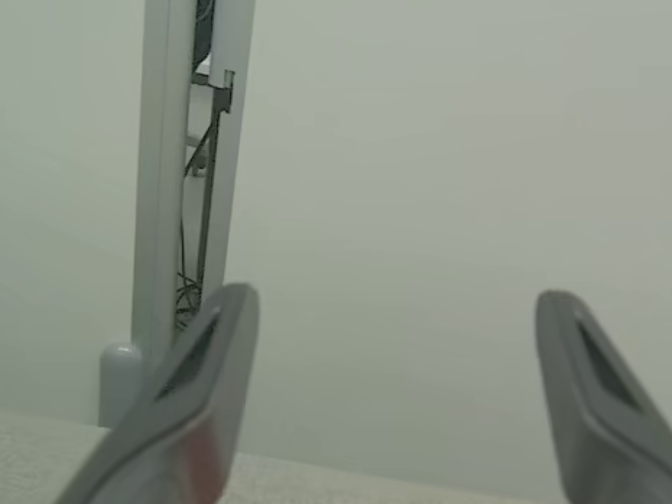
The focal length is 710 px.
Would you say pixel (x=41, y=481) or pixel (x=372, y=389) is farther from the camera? Pixel (x=372, y=389).
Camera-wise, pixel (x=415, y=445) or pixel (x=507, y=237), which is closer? Pixel (x=507, y=237).
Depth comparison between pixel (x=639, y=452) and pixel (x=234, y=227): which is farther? Pixel (x=234, y=227).
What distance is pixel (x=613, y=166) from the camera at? 0.559 m.
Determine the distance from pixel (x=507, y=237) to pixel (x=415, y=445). 0.231 m.
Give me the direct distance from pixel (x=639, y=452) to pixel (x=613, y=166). 0.529 m.
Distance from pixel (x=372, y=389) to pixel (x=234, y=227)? 0.197 m.
